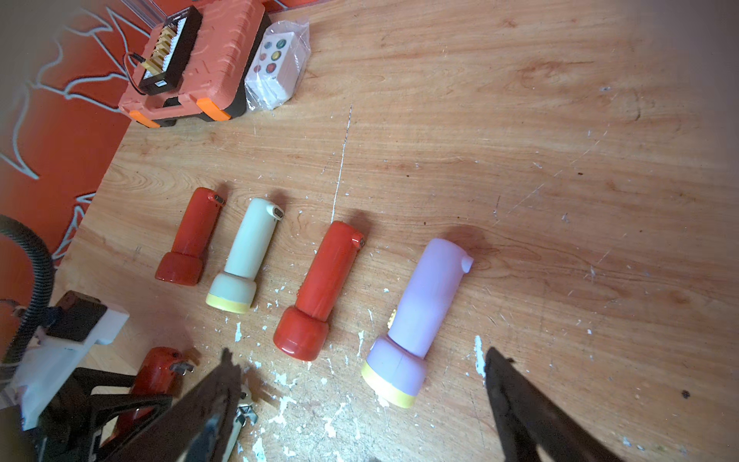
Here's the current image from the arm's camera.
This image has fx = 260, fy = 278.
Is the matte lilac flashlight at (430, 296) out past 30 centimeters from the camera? nope
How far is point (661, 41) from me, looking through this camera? 22.6 centimeters
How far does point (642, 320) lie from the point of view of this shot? 18.0 centimeters
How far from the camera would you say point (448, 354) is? 21.8 centimeters
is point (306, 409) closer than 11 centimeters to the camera nope
